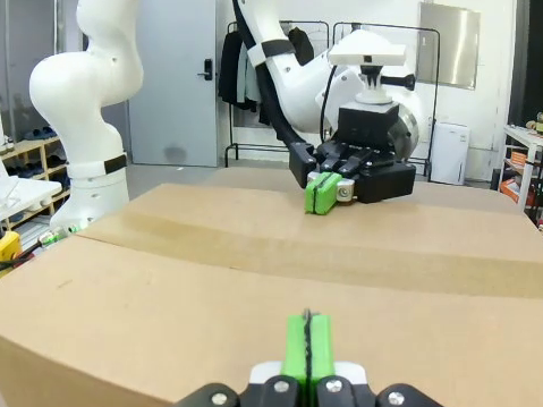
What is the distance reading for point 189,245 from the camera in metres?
0.263

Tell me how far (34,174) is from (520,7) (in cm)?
482.1

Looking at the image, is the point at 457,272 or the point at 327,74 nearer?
the point at 457,272

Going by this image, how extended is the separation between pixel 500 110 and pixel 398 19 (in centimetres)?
141.5

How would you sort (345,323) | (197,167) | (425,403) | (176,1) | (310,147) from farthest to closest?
(197,167), (176,1), (310,147), (345,323), (425,403)

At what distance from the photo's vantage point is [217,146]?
4.185 metres

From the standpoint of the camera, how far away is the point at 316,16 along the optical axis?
12.062 feet

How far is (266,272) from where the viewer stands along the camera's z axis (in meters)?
0.230

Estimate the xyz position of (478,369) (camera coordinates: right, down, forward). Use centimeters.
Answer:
(8.9, 7.1, 14.7)

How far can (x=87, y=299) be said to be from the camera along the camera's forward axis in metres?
0.198

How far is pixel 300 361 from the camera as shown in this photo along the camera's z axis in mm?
118

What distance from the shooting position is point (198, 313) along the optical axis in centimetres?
19.1

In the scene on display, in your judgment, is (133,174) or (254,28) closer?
(254,28)

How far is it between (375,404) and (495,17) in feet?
14.549

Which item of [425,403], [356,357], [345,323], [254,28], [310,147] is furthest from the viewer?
[254,28]

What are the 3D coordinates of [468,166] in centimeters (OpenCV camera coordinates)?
(209.1, -41.6, 394.1)

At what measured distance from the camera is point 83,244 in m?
0.258

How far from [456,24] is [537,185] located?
77.89 inches

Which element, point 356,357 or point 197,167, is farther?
point 197,167

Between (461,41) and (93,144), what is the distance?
392.0 centimetres

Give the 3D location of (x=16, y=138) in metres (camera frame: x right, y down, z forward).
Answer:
(-2.097, -0.551, 2.842)

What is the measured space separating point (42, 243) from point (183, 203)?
19.73 inches

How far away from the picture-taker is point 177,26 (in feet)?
12.283
